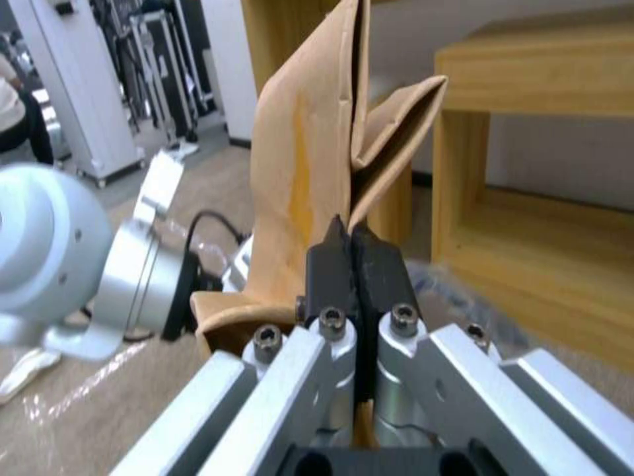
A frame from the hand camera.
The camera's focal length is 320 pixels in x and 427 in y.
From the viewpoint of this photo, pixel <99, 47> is 212.9 cm away.
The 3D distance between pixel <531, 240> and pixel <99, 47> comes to 255.8 cm.
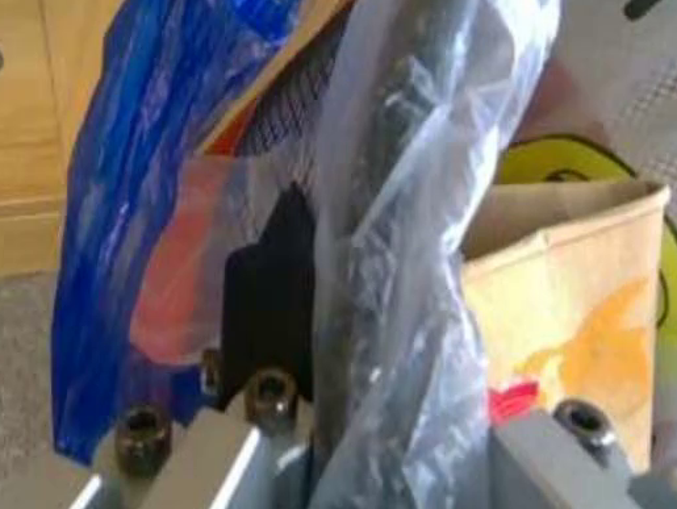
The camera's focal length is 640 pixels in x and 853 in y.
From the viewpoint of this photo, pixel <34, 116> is 33.6 cm away.
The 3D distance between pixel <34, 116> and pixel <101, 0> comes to 6.5 cm.
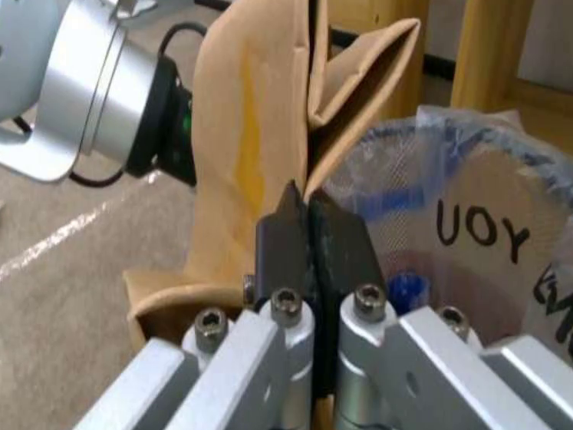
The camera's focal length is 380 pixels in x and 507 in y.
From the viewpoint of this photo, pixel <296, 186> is 14.1 cm away.
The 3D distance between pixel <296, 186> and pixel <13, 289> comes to 92.5 cm.
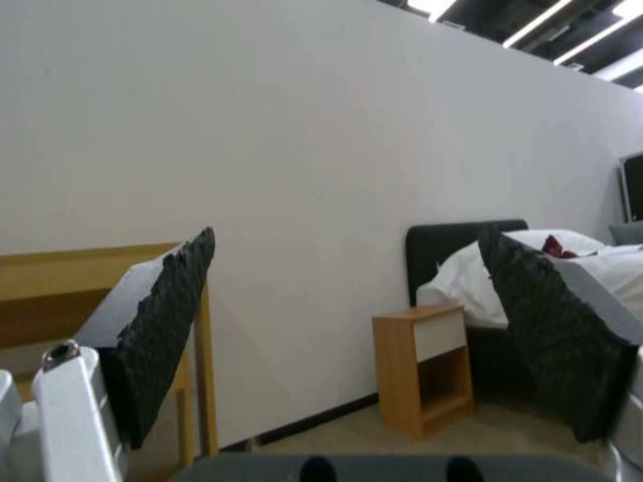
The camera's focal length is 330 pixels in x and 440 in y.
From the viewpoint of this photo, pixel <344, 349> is 195.9 cm away.
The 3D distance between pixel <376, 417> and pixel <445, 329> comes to 55.2 cm.
